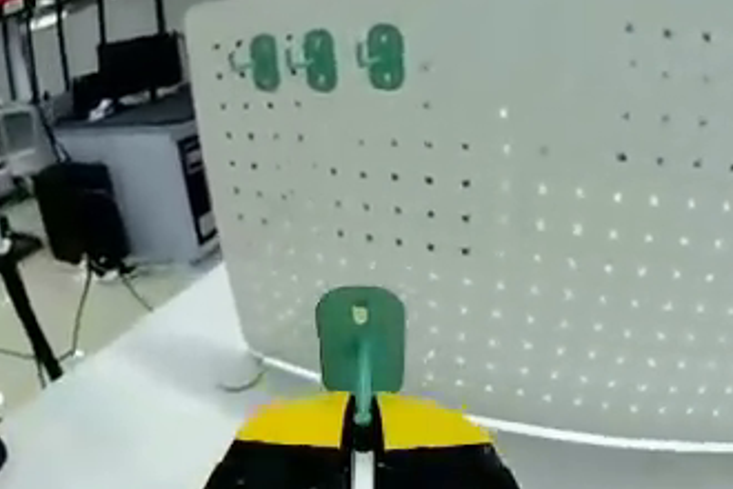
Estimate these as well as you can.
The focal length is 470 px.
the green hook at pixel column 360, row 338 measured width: 1.0 inches.
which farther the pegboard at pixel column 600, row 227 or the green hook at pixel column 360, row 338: The pegboard.
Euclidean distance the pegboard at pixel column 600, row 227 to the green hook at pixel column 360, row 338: 8.5 inches.
